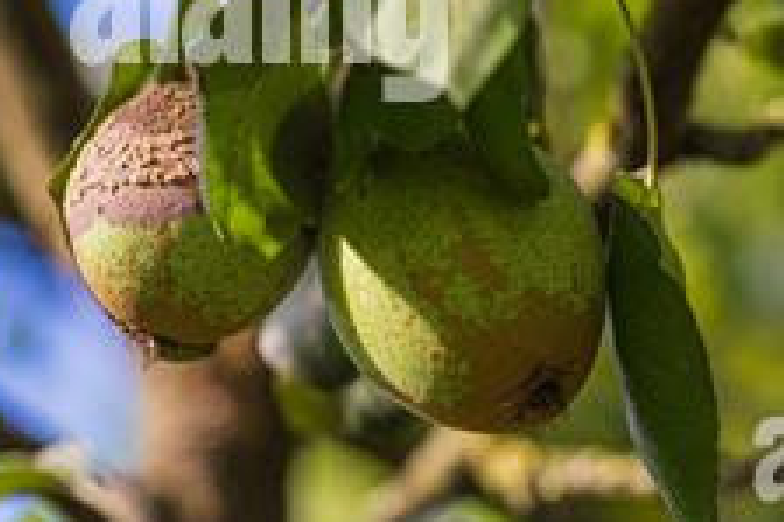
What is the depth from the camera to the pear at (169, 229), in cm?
89.2
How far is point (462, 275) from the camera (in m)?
0.86
